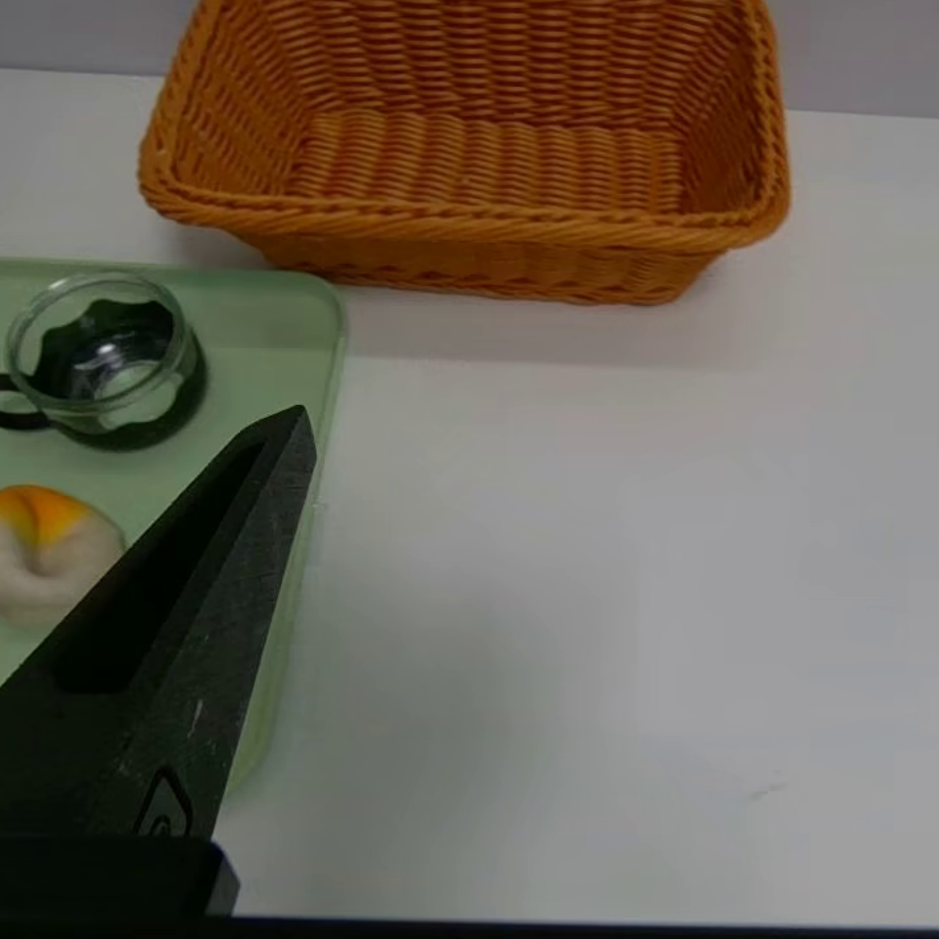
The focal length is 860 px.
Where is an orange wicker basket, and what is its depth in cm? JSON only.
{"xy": [500, 143], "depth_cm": 49.2}
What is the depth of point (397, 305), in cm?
45.1
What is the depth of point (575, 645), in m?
0.369
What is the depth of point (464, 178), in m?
0.465
